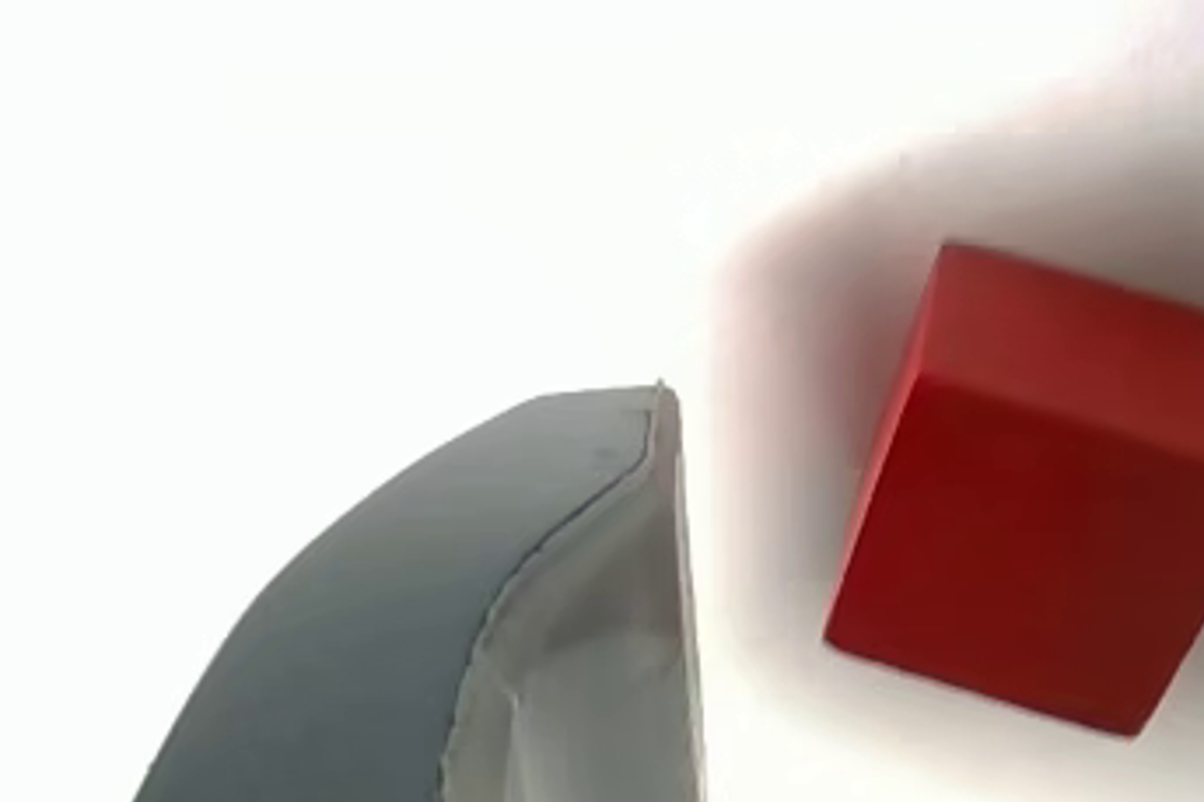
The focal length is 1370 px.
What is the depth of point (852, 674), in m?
0.220
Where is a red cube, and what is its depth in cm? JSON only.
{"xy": [1058, 488], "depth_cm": 14.9}
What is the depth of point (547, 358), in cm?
20.1
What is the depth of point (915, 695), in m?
0.220
